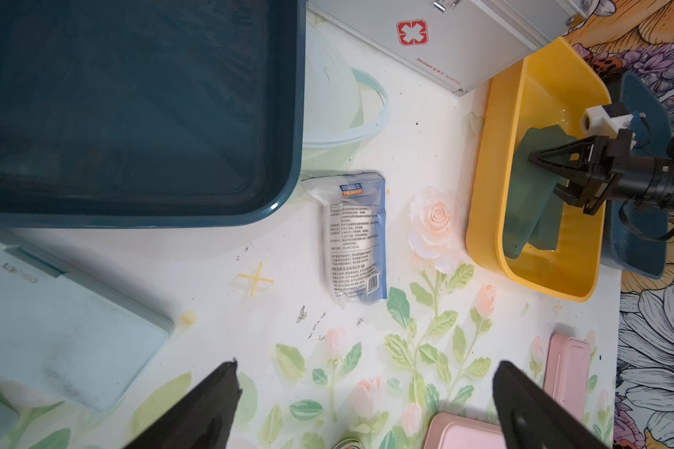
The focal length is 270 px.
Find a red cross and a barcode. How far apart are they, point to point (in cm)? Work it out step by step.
Red cross: pixel (412, 32), depth ≈ 29.9 cm
Barcode: pixel (372, 282), depth ≈ 29.3 cm
Difference in the image plane ≈ 26.7 cm
Depth difference = 29.9 − 29.3 = 0.6 cm
Straight-line distance = √(difference in the image plane² + depth difference²) = √(26.7² + 0.6²) = 26.7 cm
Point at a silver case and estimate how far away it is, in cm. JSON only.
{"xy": [469, 40], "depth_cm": 29.5}
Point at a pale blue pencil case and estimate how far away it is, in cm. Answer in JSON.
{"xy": [74, 339], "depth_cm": 18.9}
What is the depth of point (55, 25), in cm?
19.9
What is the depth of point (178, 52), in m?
0.233
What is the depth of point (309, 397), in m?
0.283
